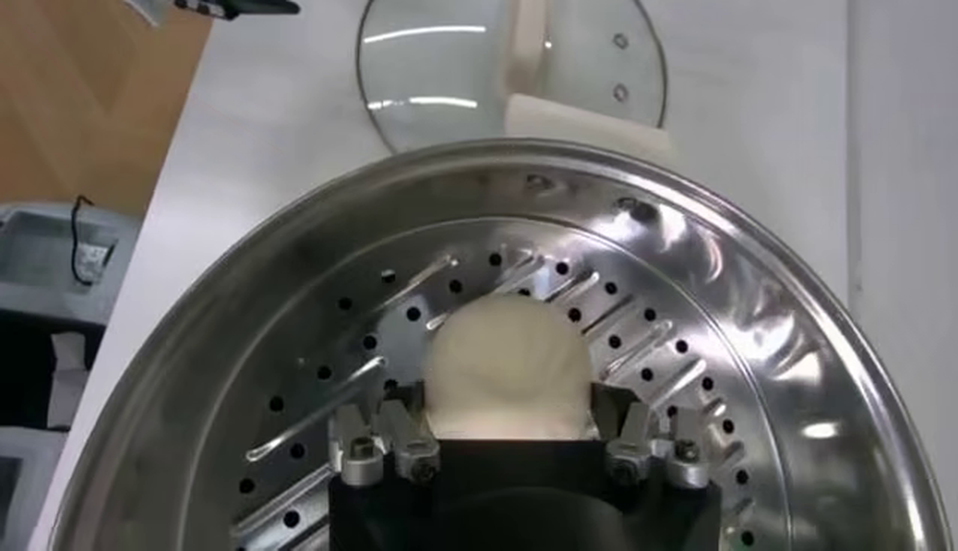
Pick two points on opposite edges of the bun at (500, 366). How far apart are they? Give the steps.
True size ≈ 8.0 cm
Endpoints: (424, 366), (590, 366)
Size in the image = 590 - 424 = 166 px
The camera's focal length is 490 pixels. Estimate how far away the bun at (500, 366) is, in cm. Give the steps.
Depth = focal length × true size / size in the image = 490 × 8.0 / 166 = 23.6 cm
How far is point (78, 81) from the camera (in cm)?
117.4
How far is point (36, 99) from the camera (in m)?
1.149
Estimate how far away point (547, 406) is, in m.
0.220
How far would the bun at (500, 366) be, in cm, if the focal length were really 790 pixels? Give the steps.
Depth = focal length × true size / size in the image = 790 × 8.0 / 166 = 38.1 cm
